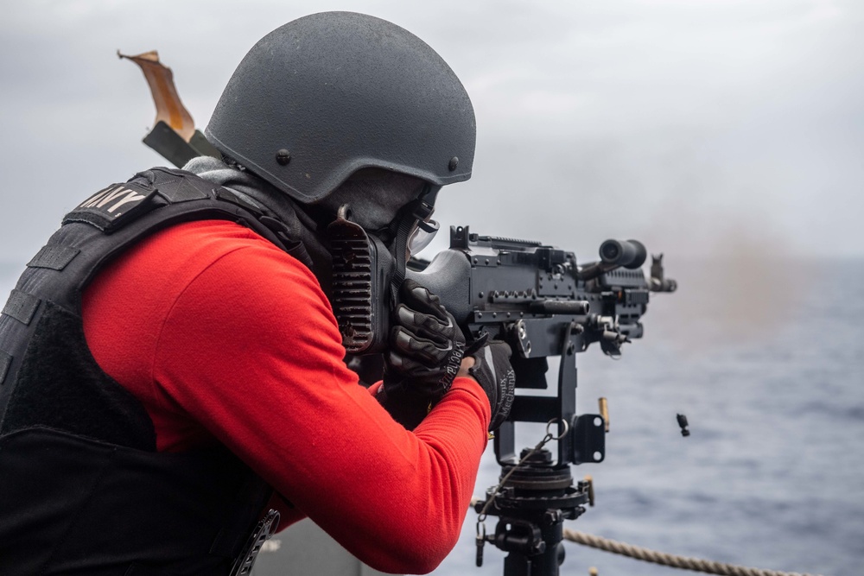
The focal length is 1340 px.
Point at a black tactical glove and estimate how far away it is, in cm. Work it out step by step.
Pixel: (419, 354)
Endpoints: (410, 428), (428, 290)
Span in pixels = √((428 - 410)² + (428 - 290)²) = 139 px
Physical span ≈ 14.7 cm
Distance from the camera = focal length × physical span / span in pixels = 1340 × 14.7 / 139 = 141.7 cm
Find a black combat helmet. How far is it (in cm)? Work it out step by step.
Pixel: (343, 108)
Endpoints: (216, 105), (473, 110)
Span in pixels = √((473 - 216)² + (110 - 105)²) = 257 px
Physical span ≈ 26.1 cm
Distance from the camera = focal length × physical span / span in pixels = 1340 × 26.1 / 257 = 136.1 cm
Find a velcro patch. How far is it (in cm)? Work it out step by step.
Pixel: (113, 205)
Endpoints: (63, 222), (155, 192)
Span in pixels = √((155 - 63)² + (222 - 192)²) = 97 px
Physical span ≈ 8.6 cm
Distance from the camera = focal length × physical span / span in pixels = 1340 × 8.6 / 97 = 118.8 cm
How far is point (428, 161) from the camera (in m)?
1.413
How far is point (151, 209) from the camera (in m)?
1.180
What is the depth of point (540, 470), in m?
2.004
